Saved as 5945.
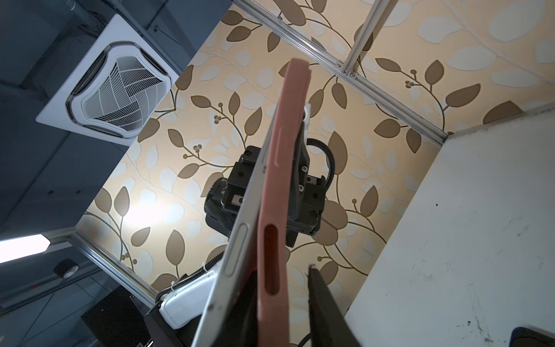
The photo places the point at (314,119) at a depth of 748 millimetres.
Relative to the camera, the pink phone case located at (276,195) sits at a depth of 79 millimetres.
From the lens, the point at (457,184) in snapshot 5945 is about 510 millimetres away.
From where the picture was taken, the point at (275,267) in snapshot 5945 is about 71 millimetres away.
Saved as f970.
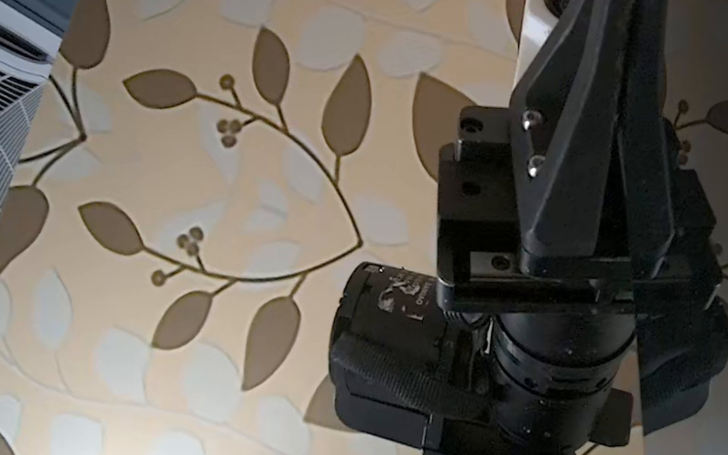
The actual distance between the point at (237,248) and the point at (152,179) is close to 125 millimetres.
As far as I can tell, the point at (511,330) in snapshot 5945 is 271 millimetres from the camera.
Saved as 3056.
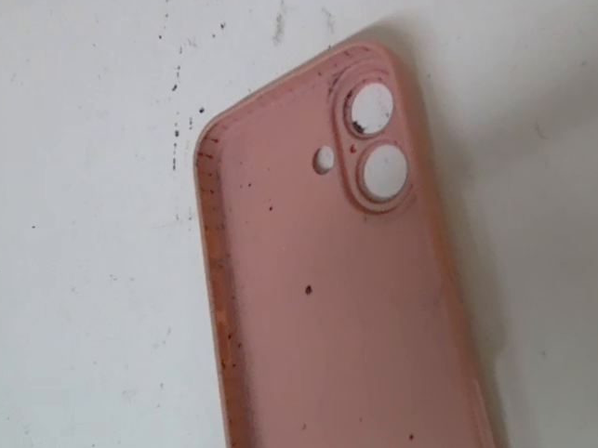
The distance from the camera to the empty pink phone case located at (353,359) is 167 millimetres.
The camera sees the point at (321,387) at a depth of 172 millimetres.
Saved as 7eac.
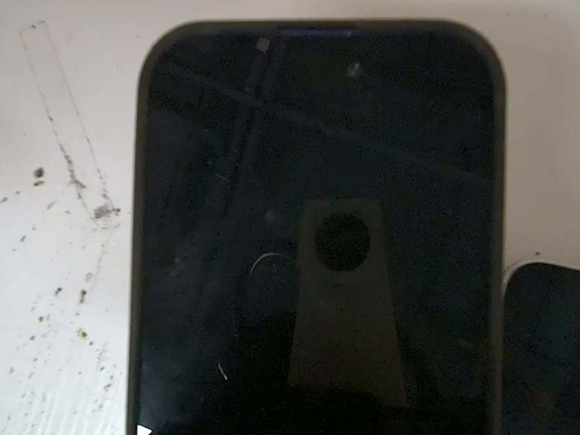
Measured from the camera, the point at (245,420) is 92 millimetres away.
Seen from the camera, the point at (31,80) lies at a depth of 197 millimetres.
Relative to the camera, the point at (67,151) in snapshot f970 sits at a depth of 850 millimetres.
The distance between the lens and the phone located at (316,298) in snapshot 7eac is 92 millimetres.
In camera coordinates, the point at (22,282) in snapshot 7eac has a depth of 187 millimetres.
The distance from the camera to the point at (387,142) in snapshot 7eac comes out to 92 millimetres.
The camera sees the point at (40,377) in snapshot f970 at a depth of 820 millimetres.
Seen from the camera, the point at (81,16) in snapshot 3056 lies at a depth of 260 millimetres.
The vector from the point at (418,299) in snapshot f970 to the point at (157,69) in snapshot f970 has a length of 653 millimetres.
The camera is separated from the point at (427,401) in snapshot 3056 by 154 millimetres.
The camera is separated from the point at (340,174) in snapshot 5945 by 729 millimetres.
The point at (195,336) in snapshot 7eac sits 94 millimetres from the camera.
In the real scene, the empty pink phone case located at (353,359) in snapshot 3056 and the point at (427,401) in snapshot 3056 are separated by 22 millimetres, point to point.
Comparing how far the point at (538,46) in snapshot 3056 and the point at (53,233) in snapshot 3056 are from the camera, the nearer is the point at (538,46) in snapshot 3056.
